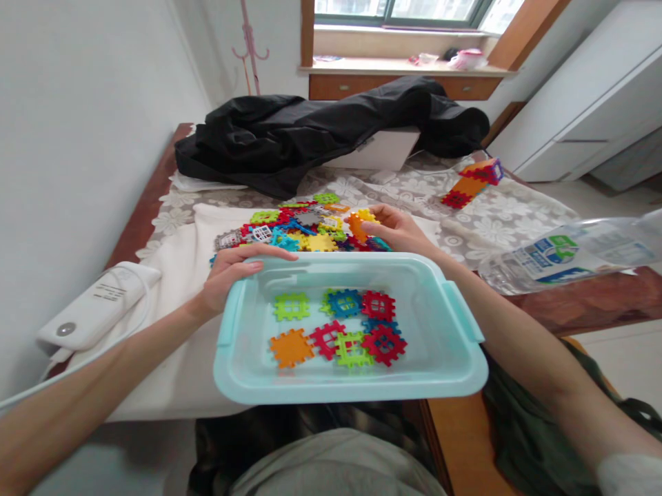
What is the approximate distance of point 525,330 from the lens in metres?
0.284

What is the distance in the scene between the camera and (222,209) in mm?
415

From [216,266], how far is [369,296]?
233 millimetres

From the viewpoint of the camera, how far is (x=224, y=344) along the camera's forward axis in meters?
0.192

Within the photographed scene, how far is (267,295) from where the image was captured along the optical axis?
0.334 m

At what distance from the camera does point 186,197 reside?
471 mm

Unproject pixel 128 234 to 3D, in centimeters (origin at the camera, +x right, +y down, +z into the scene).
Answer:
(-39.6, -3.4, 39.7)

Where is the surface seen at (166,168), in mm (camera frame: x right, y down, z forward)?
(-434, -278, 539)

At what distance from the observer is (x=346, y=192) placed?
53.8cm

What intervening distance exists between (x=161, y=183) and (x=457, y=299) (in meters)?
0.663

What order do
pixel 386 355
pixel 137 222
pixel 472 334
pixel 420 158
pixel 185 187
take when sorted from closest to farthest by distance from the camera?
pixel 472 334, pixel 386 355, pixel 137 222, pixel 185 187, pixel 420 158

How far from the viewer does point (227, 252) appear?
24.8cm

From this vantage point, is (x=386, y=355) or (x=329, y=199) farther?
(x=329, y=199)

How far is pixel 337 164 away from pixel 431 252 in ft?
1.486

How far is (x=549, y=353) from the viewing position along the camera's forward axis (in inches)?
10.85

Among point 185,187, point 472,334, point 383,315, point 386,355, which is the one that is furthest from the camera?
point 185,187

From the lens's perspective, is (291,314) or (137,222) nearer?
(291,314)

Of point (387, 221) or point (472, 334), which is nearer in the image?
point (472, 334)

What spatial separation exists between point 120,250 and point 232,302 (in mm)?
335

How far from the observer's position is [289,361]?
28.6 centimetres

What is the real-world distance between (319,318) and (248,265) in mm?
166

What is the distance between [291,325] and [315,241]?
0.580 feet

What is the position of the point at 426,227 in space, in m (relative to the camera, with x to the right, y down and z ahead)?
(0.196, -0.057, 0.465)
